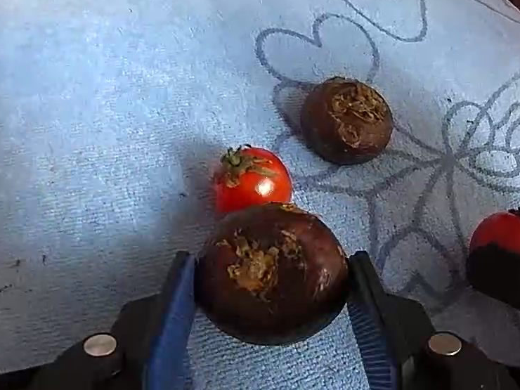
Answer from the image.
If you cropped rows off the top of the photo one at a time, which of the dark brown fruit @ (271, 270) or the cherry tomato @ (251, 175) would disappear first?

The cherry tomato

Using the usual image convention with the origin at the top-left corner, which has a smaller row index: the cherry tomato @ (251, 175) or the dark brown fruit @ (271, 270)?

The cherry tomato

